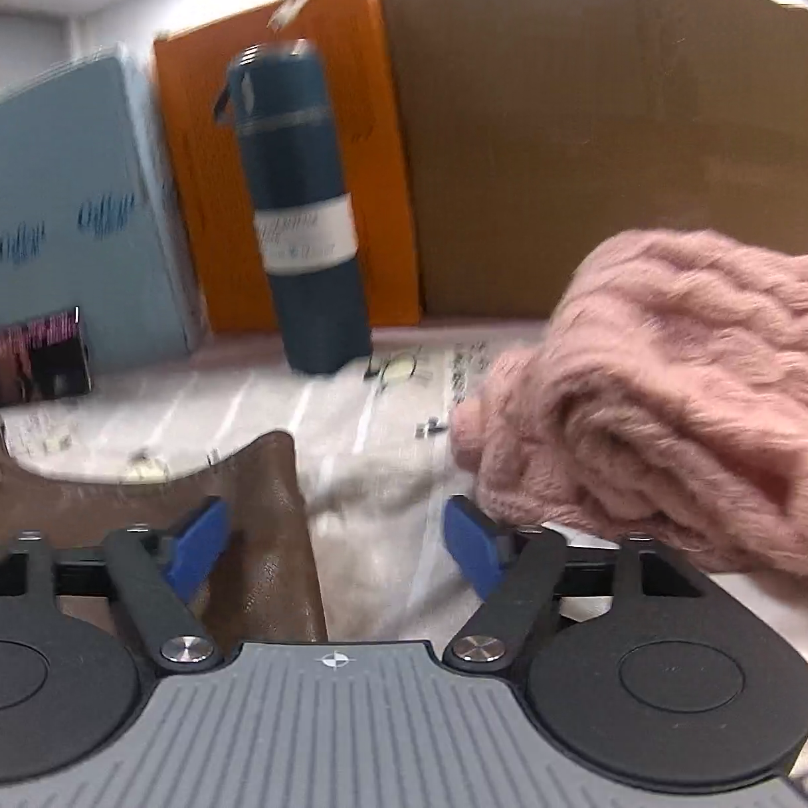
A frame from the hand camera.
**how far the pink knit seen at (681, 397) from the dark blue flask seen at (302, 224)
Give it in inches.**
9.5 inches.

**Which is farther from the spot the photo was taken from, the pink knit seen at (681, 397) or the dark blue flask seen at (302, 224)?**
The dark blue flask.

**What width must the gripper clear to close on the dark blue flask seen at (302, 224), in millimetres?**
64 millimetres.

